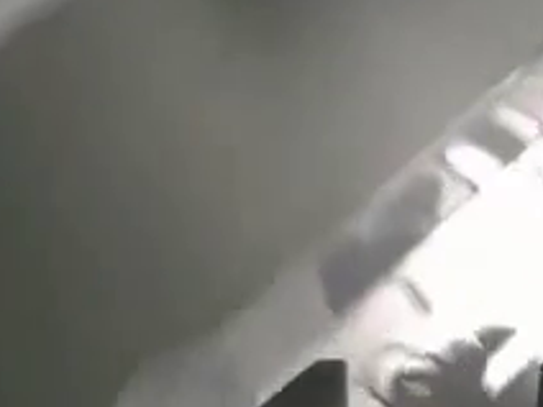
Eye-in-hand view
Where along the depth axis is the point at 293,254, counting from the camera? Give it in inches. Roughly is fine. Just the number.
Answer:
14
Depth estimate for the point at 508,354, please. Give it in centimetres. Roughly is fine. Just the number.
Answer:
33
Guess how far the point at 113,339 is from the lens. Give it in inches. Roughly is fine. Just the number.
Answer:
15
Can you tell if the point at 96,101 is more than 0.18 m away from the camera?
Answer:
Yes
